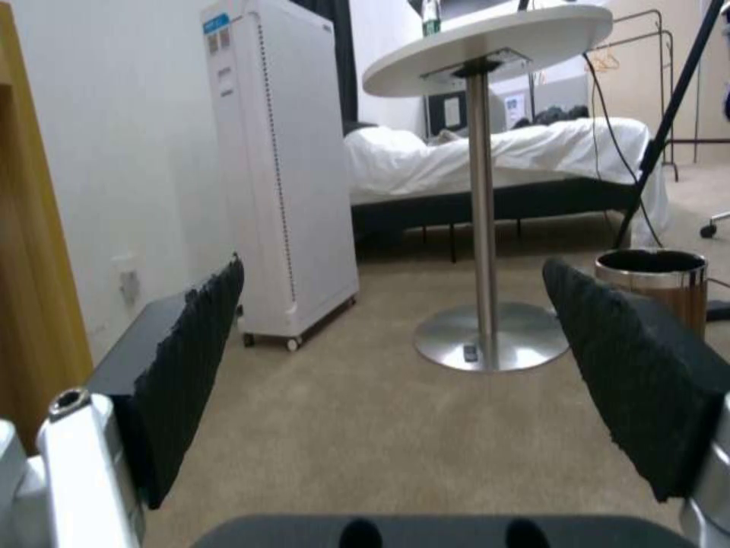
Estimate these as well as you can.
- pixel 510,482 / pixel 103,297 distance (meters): 1.37
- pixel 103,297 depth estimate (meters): 1.29
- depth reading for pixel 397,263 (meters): 2.37
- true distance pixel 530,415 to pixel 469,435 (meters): 0.15
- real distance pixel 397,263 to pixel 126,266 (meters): 1.49
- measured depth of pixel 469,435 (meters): 0.84
